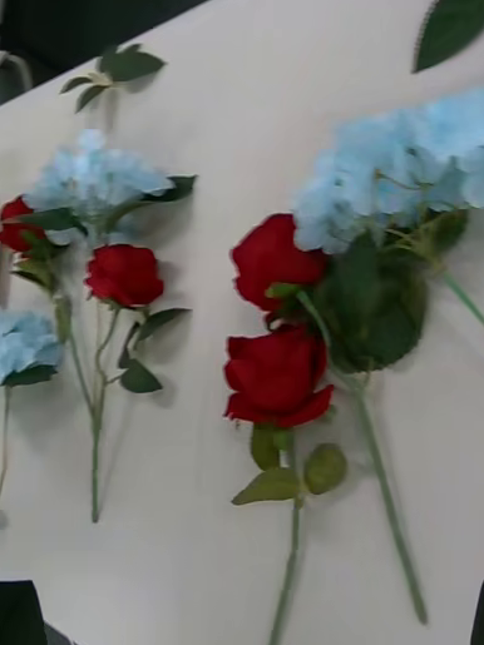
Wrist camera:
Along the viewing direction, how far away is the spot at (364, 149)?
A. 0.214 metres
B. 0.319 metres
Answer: B
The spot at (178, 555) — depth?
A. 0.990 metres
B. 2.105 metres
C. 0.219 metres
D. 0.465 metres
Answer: D
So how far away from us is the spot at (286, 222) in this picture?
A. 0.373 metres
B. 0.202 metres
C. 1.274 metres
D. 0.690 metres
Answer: A
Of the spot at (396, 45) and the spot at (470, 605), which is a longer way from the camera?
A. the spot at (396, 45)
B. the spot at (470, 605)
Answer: A
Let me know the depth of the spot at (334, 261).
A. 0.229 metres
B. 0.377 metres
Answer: B
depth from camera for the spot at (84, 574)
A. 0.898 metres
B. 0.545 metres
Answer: B
